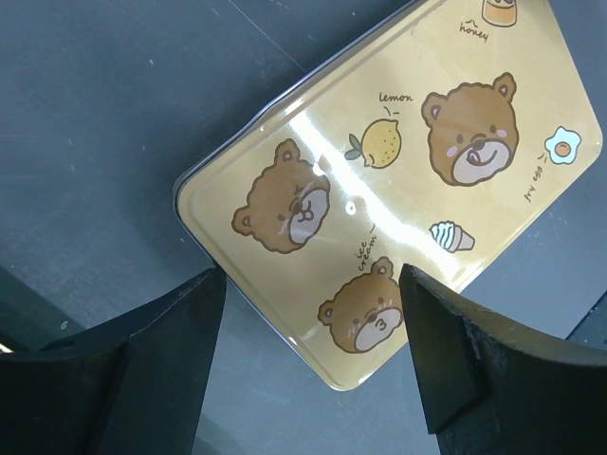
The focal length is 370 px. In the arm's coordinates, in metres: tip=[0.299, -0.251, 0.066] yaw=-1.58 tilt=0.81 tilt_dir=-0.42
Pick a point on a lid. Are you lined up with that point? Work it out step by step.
Lid: pixel (422, 149)
Going straight down, the gripper lands at: (310, 275)
Gap right in the picture: about 0.050 m
Gap up in the picture: about 0.050 m
Picture right, in the arm's axes = (cos(yaw), sin(yaw)) = (cos(-1.58), sin(-1.58)) = (-0.009, -1.000)
Picture up, in the arm's axes = (-sin(yaw), cos(yaw)) = (1.000, -0.009)
Move = gap right * picture right + gap up * picture up = 0.050 * (-0.009, -1.000) + 0.050 * (1.000, -0.009) = (0.050, -0.050) m
Goal = tip + move = (0.299, -0.251) + (0.050, -0.050) = (0.349, -0.301) m
Distance to move = sqrt(0.050^2 + (-0.050)^2) = 0.071 m
Lined up (within 0.02 m)? 0.071 >= 0.02, so no
